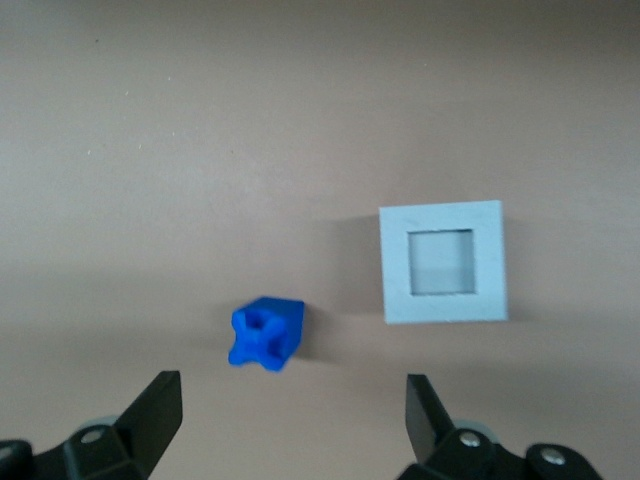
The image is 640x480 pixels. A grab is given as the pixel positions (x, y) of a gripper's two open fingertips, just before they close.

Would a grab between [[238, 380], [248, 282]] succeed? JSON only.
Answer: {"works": true}

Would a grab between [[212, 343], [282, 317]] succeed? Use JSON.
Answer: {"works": false, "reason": "finger_hits_object"}

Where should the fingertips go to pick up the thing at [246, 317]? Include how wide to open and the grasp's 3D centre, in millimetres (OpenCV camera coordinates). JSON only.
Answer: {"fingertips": [[220, 318], [309, 341]], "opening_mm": 81, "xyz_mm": [-52, 77, 332]}

